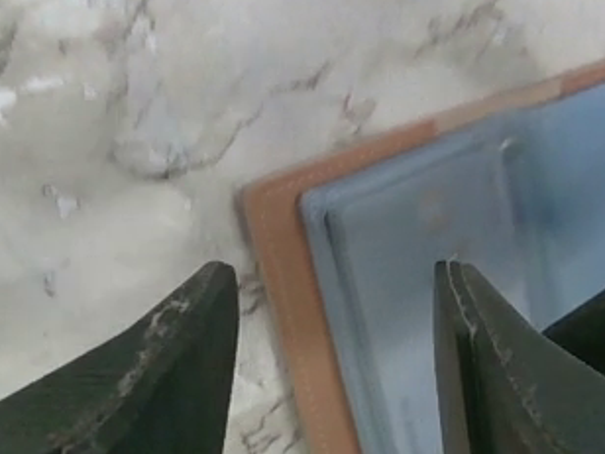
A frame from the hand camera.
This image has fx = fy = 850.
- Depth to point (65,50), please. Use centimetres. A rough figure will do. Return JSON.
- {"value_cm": 19}
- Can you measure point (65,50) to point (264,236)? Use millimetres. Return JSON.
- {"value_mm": 65}
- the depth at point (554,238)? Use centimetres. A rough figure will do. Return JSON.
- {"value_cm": 25}
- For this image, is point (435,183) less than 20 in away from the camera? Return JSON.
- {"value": true}
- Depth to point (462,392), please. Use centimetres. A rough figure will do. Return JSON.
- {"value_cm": 12}
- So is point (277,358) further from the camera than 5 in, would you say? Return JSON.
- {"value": true}
